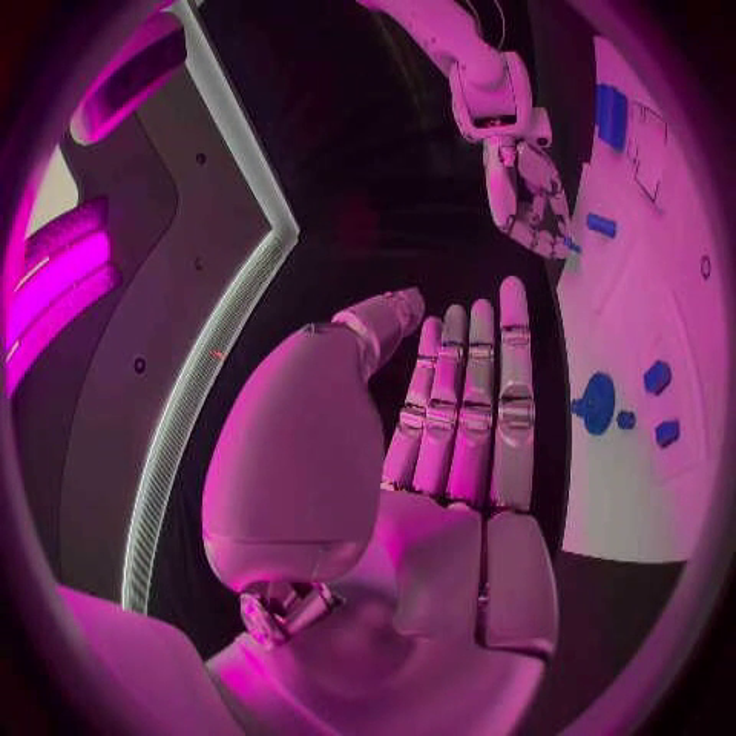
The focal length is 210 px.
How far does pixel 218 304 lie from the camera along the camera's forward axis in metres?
1.157

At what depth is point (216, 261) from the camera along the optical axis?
1080 mm

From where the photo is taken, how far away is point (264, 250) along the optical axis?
1307 millimetres

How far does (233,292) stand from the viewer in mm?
1199

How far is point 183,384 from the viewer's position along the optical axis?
40.36 inches

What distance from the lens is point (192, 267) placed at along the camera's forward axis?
3.129 feet

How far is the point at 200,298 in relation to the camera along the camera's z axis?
3.418 ft

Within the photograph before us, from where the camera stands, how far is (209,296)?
109.2 centimetres

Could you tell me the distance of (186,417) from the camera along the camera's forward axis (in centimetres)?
106.0
